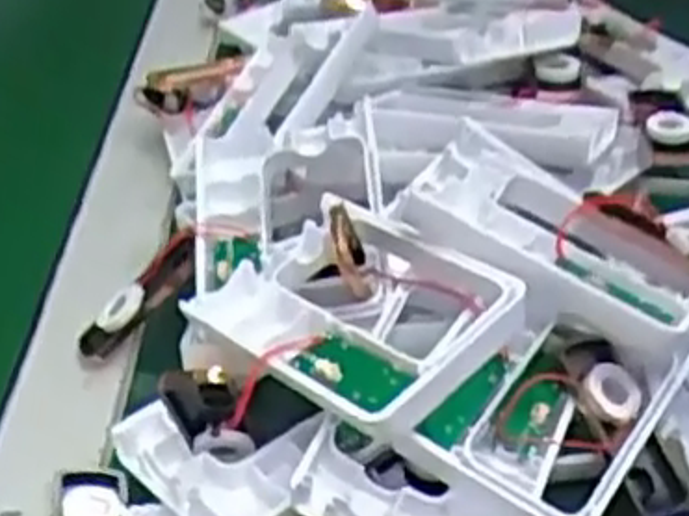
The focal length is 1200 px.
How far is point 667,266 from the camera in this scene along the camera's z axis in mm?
397

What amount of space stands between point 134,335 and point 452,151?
0.450 feet

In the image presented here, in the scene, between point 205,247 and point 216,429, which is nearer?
point 216,429

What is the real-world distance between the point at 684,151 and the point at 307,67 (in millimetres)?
173

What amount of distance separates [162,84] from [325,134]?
0.495 feet

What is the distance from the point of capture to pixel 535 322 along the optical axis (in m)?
0.383

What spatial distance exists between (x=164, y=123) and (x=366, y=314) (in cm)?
21.3

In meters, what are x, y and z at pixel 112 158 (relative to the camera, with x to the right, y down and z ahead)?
(-0.107, -0.045, 0.558)

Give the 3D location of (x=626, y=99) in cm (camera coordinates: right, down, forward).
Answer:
(12.1, -6.8, 51.8)

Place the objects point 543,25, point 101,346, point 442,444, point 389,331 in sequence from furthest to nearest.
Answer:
1. point 543,25
2. point 101,346
3. point 389,331
4. point 442,444

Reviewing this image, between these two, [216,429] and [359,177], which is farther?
[359,177]

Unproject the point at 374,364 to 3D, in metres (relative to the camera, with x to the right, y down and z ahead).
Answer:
(0.009, 0.031, 0.347)

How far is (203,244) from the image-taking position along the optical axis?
0.426 m

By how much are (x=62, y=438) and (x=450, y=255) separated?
153 mm

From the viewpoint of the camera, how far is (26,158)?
115.9cm

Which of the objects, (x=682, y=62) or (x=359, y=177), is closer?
(x=359, y=177)

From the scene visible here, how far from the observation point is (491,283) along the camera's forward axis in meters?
0.358

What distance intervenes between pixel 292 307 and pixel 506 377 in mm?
70

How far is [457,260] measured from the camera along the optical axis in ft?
1.227

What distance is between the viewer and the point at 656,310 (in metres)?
0.371

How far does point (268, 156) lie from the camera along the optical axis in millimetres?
444

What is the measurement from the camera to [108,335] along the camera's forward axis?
0.447 m

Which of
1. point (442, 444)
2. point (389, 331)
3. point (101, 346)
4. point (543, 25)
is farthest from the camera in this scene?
point (543, 25)
